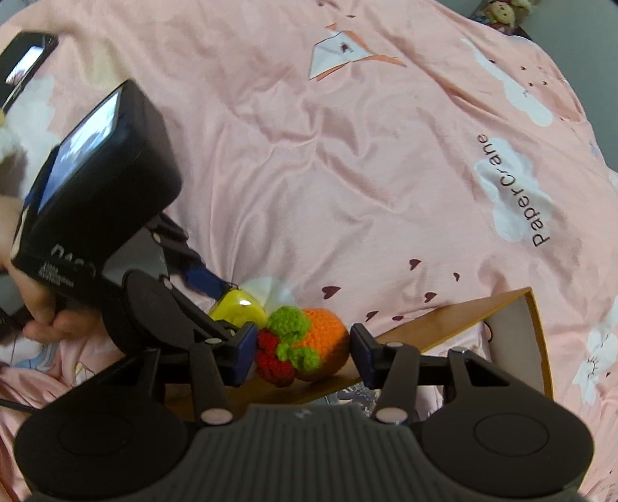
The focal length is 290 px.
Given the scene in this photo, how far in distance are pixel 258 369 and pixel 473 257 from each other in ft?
0.94

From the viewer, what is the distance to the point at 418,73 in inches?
12.86

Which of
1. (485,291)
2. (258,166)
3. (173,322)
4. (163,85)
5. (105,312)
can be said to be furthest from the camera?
(485,291)

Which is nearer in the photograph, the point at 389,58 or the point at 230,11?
the point at 230,11

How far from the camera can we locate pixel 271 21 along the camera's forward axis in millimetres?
250

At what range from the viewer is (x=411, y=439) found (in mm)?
47

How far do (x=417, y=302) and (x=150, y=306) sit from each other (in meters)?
0.23

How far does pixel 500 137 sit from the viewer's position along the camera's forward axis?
33.7 cm

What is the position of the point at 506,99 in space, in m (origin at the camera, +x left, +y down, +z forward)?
(-0.310, -0.241, 0.345)

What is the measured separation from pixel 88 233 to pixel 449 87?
1.447 ft

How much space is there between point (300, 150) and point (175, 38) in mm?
167

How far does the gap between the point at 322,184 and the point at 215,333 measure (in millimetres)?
165

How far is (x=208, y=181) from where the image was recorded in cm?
24.7

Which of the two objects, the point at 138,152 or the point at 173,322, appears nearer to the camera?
the point at 138,152

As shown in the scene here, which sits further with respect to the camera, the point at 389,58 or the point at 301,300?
the point at 389,58

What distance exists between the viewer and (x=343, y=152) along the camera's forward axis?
11.22 inches

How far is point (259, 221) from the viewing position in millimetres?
245

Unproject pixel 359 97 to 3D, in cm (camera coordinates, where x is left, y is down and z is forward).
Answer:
(-5.7, -17.4, 30.1)

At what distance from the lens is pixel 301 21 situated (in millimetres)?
278

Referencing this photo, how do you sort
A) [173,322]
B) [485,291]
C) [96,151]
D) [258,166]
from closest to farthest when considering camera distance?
[96,151] → [173,322] → [258,166] → [485,291]

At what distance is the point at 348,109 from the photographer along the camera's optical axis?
0.966 ft

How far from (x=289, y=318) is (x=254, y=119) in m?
0.22

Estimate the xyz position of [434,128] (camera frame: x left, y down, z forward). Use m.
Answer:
(-0.151, -0.149, 0.317)
